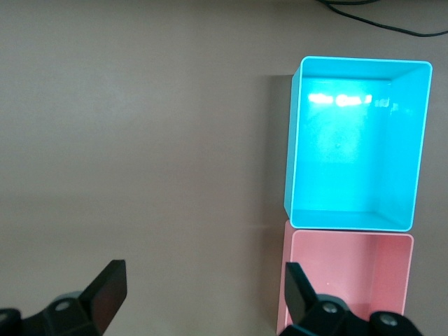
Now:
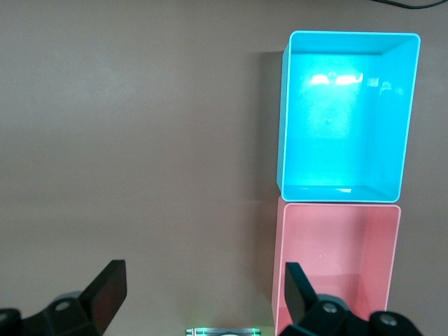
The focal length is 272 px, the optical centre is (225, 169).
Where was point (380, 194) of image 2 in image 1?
[392, 223]
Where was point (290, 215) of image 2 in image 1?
[299, 243]
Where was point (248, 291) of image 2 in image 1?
[252, 320]
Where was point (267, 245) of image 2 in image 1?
[272, 271]
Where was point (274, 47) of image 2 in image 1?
[284, 70]
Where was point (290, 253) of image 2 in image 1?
hidden
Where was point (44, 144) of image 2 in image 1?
[49, 161]
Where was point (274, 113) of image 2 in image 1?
[283, 136]
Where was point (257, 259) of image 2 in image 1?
[262, 286]
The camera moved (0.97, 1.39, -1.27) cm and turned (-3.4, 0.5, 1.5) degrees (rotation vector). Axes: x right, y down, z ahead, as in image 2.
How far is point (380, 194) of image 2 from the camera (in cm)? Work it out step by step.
Match in image 1: (392, 223)
Lens distortion: small
Without the rotation = (392, 223) rotated by (3.4, -0.5, -1.5) degrees = (388, 202)
Shift in x = 388 - 380 = 8 px, too small to triangulate
Depth by eye ≈ 57.3 cm
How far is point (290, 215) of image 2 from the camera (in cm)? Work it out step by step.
Match in image 1: (299, 243)
Lens distortion: small
Without the rotation = (299, 243) rotated by (3.4, -0.5, -1.5) degrees = (297, 224)
Shift in y = 224 - 215 = 9 px, too small to triangulate
Depth by eye ≈ 64.9 cm
